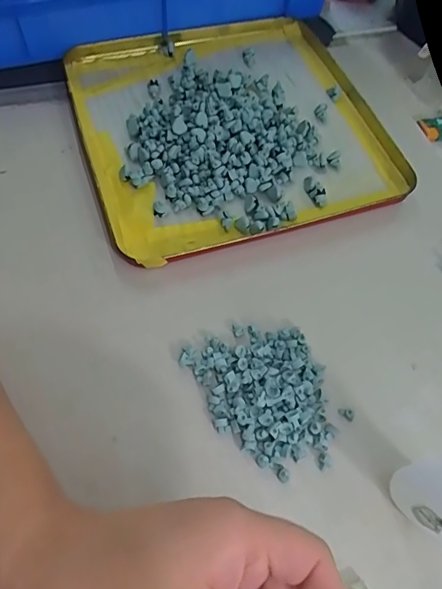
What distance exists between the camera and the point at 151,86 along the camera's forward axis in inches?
15.49

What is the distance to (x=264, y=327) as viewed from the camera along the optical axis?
29.5 cm

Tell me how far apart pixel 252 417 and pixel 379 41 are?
440 mm

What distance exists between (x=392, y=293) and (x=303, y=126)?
0.165 metres

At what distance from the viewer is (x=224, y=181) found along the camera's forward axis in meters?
0.336

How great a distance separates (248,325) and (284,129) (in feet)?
0.587

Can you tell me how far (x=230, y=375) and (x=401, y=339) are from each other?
0.120 metres

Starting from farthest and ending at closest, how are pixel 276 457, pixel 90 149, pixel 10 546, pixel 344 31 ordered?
1. pixel 344 31
2. pixel 90 149
3. pixel 276 457
4. pixel 10 546

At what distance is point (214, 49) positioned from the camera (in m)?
0.437

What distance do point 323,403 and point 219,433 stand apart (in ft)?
0.215

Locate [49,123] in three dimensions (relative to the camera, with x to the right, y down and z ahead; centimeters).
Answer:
(-14.9, -14.9, 39.2)

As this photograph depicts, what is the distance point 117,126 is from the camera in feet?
1.343

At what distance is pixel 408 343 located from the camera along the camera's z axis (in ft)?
0.983

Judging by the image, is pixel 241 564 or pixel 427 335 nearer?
pixel 241 564

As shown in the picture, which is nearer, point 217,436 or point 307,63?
point 217,436

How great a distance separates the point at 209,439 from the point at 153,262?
12.3 cm

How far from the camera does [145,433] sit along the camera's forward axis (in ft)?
0.862

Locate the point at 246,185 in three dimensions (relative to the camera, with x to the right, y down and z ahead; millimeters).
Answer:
(19, -83, 345)

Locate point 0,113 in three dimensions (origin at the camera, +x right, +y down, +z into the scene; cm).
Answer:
(-19.4, -15.9, 39.6)

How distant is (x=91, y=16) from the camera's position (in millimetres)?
395

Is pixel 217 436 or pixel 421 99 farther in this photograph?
pixel 421 99

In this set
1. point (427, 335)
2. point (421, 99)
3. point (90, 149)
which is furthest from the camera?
point (421, 99)

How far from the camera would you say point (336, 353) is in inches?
11.44
